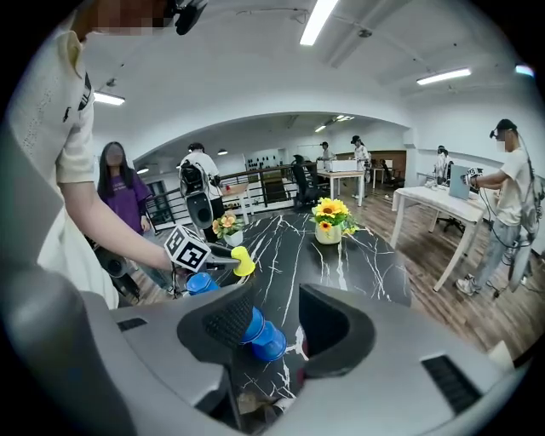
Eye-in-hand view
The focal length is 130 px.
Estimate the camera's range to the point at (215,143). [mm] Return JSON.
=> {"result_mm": 3964}
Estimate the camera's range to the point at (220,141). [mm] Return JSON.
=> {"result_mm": 3971}
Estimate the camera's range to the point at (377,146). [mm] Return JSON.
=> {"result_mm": 3863}
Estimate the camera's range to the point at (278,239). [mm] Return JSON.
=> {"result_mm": 581}
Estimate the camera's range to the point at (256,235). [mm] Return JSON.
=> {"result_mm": 644}
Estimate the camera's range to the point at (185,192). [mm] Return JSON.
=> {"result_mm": 1400}
